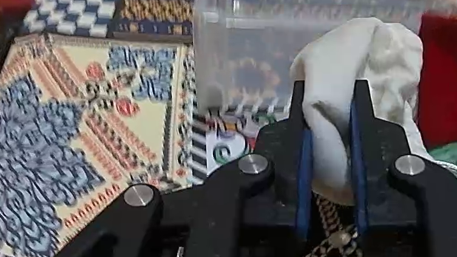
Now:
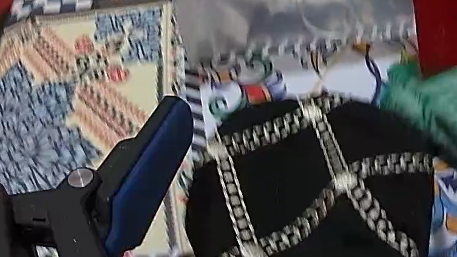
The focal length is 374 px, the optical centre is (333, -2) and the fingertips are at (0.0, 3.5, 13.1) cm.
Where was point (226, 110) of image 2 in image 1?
[229, 158]
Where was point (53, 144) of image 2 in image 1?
[55, 162]
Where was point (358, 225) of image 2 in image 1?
out of view
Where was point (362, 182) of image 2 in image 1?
[354, 241]
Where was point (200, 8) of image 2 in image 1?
[216, 60]
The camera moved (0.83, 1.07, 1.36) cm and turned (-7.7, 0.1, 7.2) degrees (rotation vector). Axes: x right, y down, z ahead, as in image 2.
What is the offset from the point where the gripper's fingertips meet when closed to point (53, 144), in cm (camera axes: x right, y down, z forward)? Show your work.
Same point in image 1: (55, 162)
Lens distortion: too large to triangulate
Depth by eye ≈ 15.0 cm
Right of the camera ≈ -15.4 cm
Down from the camera ≈ 8.0 cm
From the fingertips = (right, down, depth) - fingertips = (-15.4, 8.0, 15.0) - (0.0, 3.5, 13.1) = (-15.4, 4.5, 1.9) cm
Between the fingers? no
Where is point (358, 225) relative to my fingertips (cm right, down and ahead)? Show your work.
Same point in image 1: out of view, so can't triangulate
Depth by eye ≈ 11.1 cm
Right of the camera ≈ 0.9 cm
Down from the camera ≈ 7.8 cm
From the fingertips = (right, down, depth) - fingertips = (0.9, 7.8, 11.1) - (0.0, 3.5, 13.1) = (0.9, 4.3, -2.0) cm
Between the fingers? no
